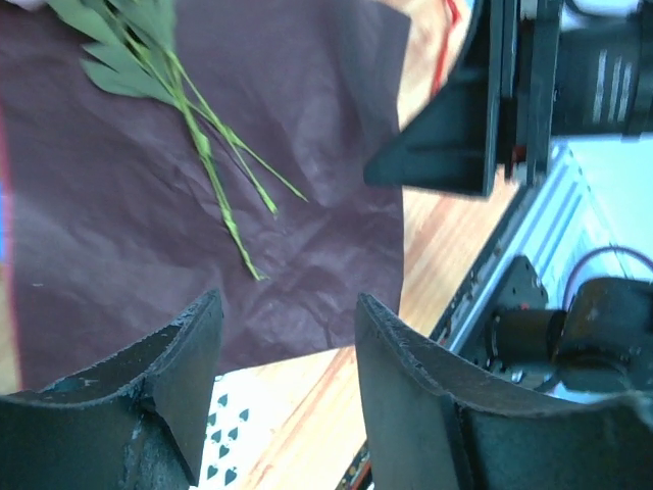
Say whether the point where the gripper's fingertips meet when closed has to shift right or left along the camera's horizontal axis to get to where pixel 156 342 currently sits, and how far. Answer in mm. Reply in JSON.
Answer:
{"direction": "left", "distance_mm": 25}

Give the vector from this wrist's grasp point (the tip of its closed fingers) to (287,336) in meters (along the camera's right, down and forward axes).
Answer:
(-0.014, 0.044, 0.154)

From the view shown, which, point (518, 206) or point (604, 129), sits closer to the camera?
point (604, 129)

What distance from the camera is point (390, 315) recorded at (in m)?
0.121

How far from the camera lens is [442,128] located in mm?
247

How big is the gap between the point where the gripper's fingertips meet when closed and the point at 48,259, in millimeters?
130

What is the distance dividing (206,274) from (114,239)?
0.062 m

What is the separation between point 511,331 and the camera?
43.3cm

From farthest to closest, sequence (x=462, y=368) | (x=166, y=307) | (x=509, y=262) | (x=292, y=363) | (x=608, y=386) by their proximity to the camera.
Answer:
(x=509, y=262) > (x=608, y=386) > (x=292, y=363) > (x=166, y=307) > (x=462, y=368)

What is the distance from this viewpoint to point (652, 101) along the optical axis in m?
0.208

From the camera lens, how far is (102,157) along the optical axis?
0.762ft

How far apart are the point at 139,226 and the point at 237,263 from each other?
0.071 meters

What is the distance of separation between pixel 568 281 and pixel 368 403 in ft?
1.775

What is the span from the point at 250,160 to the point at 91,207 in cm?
12.0

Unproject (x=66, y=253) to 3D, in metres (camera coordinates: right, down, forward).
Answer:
(-0.127, 0.004, 0.206)

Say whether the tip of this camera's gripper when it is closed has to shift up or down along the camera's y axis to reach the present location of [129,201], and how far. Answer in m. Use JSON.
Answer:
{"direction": "up", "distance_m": 0.043}

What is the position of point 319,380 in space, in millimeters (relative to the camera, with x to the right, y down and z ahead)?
(-6, 101, 329)

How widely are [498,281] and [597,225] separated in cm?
26.3

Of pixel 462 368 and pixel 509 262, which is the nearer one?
pixel 462 368

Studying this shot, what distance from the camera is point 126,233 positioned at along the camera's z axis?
23.2cm

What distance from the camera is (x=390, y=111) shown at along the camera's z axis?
0.396 meters

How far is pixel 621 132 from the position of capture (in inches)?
8.77

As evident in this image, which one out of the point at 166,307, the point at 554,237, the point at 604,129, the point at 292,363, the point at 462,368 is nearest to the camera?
the point at 462,368

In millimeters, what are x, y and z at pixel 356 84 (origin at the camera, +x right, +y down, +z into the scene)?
(25, -136, 376)

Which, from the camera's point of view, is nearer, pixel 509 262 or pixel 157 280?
pixel 157 280

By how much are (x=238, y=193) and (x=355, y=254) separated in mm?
107

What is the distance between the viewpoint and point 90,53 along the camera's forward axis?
9.44 inches
